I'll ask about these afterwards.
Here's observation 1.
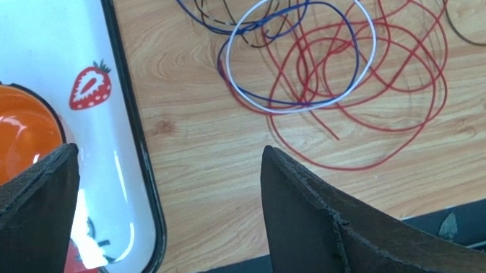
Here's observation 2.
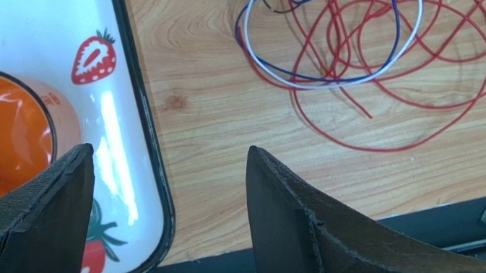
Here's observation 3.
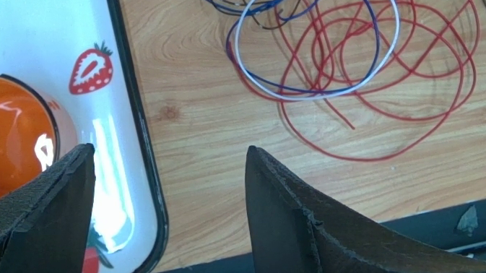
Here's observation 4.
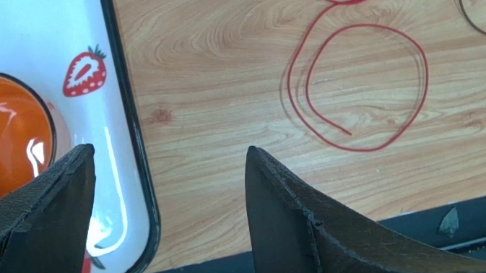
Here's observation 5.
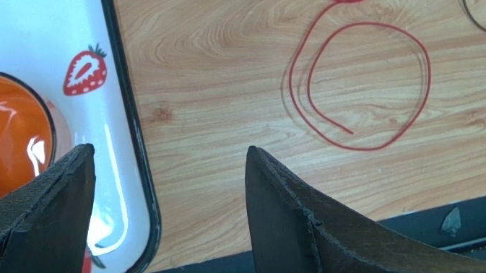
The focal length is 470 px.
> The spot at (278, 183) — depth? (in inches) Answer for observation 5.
Around 4.4 inches.
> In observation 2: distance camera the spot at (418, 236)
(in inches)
Around 14.9 inches.
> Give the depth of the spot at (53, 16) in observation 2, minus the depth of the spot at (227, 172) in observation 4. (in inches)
-2.1 inches.
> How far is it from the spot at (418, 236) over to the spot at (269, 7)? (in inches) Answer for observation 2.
Around 8.0 inches.
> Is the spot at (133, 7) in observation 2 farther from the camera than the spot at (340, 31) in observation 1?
No.
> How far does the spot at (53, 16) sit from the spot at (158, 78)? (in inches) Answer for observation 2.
Around 3.5 inches.
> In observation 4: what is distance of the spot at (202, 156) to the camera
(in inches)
Around 14.4 inches.
